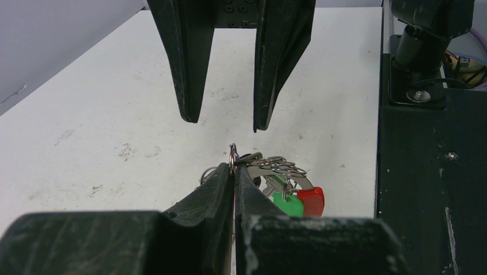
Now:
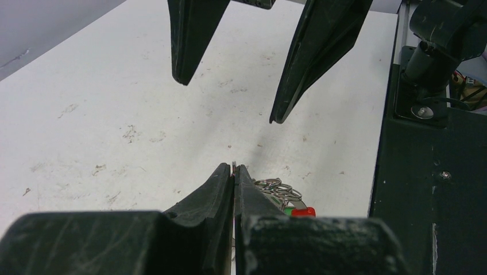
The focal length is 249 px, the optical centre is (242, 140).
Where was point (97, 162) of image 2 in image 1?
[94, 184]
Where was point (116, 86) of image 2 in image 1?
[110, 108]
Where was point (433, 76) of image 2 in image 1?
[424, 59]
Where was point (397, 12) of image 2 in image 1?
[381, 5]
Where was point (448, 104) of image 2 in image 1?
[445, 85]
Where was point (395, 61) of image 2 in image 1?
[385, 51]
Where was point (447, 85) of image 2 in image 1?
[441, 66]
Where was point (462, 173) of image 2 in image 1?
[469, 152]
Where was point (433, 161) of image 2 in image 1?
[436, 144]
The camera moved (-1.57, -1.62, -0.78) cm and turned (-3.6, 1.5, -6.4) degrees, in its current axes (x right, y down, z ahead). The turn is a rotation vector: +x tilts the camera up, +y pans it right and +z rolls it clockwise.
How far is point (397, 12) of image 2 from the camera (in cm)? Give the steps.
Same point in image 1: (381, 5)
Lens distortion: small
Without the rotation = (381, 5) rotated by (3.6, -1.5, 6.4) degrees = (392, 3)
Disparity in y = 3 − 12 = -9 px, too small to triangulate
Estimated depth ≈ 60.0 cm
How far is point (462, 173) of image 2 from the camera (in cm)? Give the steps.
Same point in image 1: (469, 152)
Lens distortion: small
Without the rotation = (469, 152) rotated by (3.6, -1.5, 6.4) degrees = (455, 160)
Disparity in y = 160 − 173 = -13 px
Pixels from centre = 160 − 140 = 20 px
Depth = (focal length × move down − pixels from centre × move ahead) ÷ disparity = (249 × (-1.62) − 20 × (-0.78)) ÷ (-13) = (-403.38 − (-15.6)) ÷ (-13) = -387.78 ÷ (-13) = 29.8 cm
